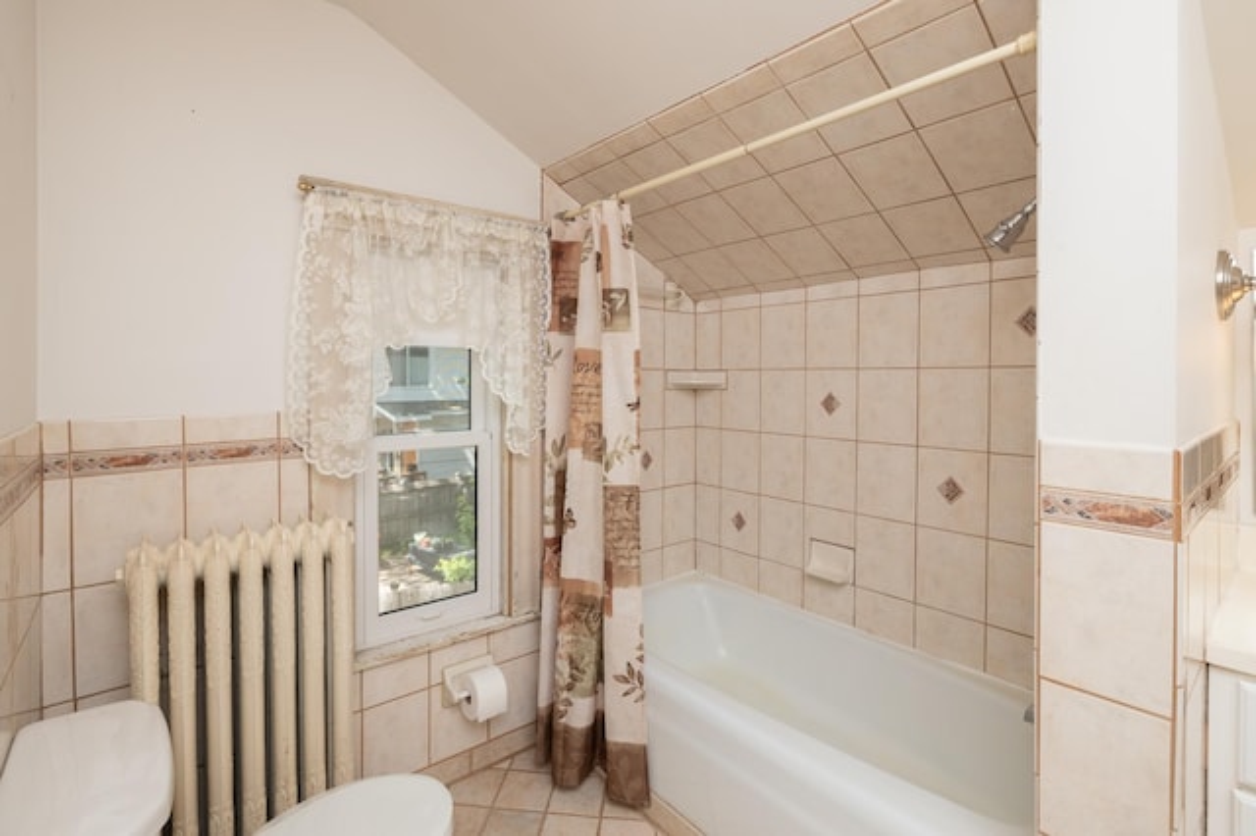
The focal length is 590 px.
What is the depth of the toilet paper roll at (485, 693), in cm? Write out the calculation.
Edges: (486, 665), (485, 722)
Physical span ≈ 18.6 cm
Span in the image = √((486 - 485)² + (722 - 665)²) = 57 px
Distance from the camera = focal length · physical span / span in the image = 590 · 18.6 / 57 = 192.5 cm
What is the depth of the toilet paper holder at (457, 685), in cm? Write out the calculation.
Edges: (441, 682), (494, 664)
Physical span ≈ 19.2 cm
Span in the image = √((494 - 441)² + (682 - 664)²) = 56 px
Distance from the camera = focal length · physical span / span in the image = 590 · 19.2 / 56 = 202.3 cm
